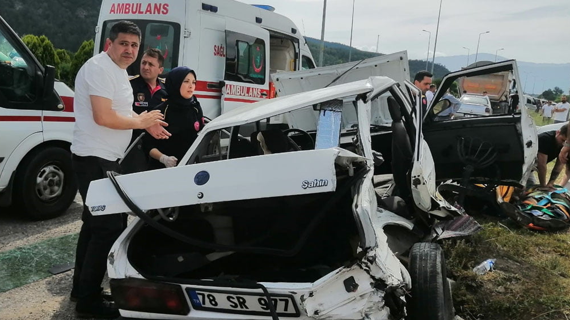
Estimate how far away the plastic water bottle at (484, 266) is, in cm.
401.6
